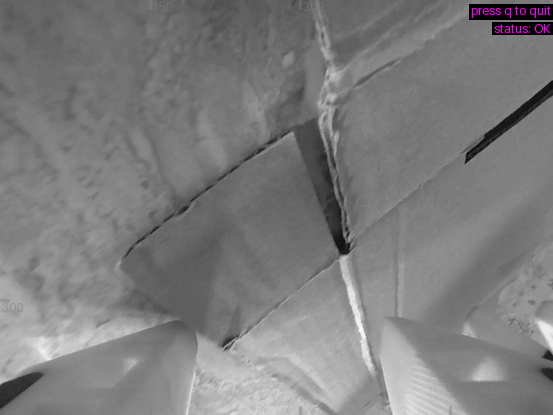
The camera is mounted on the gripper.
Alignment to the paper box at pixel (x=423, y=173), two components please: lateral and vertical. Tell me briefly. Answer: That's 0.045 m right and 0.035 m up.
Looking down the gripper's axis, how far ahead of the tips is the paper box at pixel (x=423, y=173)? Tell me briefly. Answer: About 0.035 m, forward only.
